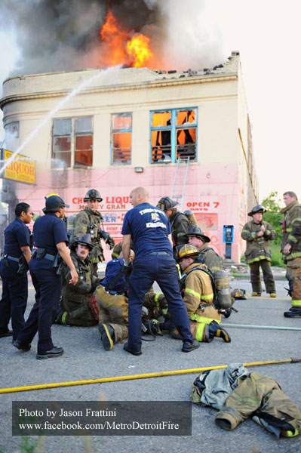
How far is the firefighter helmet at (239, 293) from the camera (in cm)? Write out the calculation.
Edges: (231, 294), (246, 294)
Actual span ≈ 33.4 cm
Span in pixels = 246 − 231 = 15 px
Focal length ≈ 400 px
Distance = focal length × actual span / span in pixels = 400 × 33.4 / 15 = 890.7 cm
